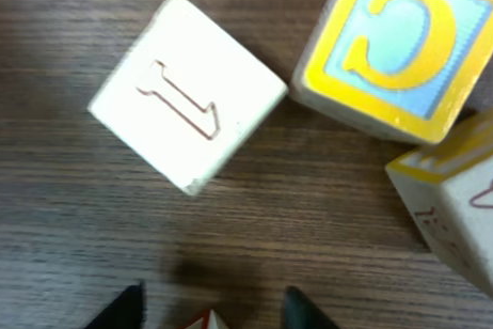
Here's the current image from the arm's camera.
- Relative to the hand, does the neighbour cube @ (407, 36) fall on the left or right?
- My answer: right.
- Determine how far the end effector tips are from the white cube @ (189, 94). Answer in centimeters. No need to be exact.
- My estimate: 6 centimeters.
